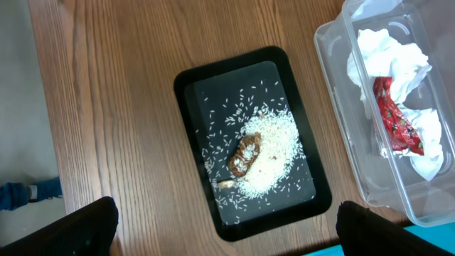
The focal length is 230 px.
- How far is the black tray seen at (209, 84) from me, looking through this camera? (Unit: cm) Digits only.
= 39.6
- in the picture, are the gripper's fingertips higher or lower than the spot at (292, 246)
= higher
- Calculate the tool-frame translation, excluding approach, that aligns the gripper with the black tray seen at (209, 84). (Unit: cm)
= 3.3 left, 3.4 down
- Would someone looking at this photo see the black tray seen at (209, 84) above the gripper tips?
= yes
